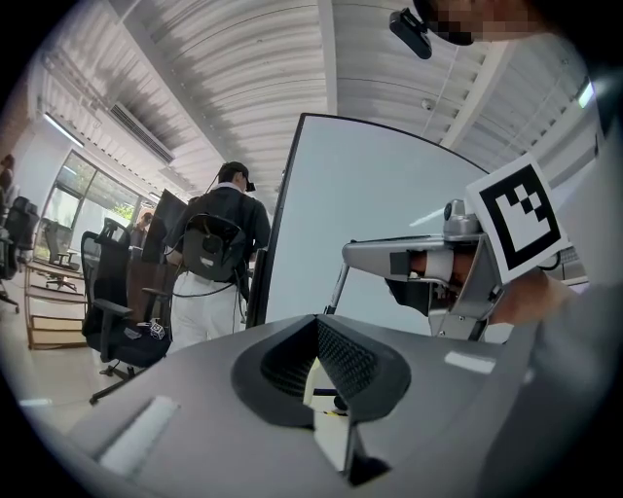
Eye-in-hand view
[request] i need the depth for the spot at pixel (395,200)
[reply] 37.4 cm
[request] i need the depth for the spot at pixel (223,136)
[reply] 164.8 cm
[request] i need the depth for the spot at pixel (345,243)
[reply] 34.1 cm
